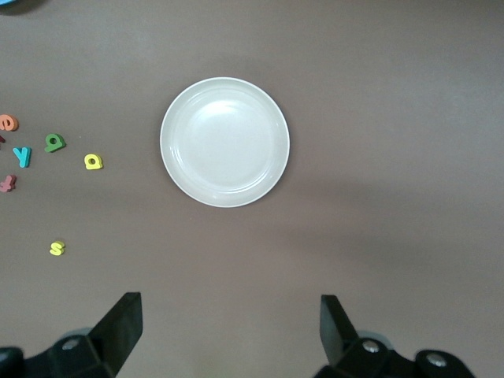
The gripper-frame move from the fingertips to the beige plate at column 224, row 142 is 3.2 cm to the left, 9.8 cm up and 33.5 cm forward.
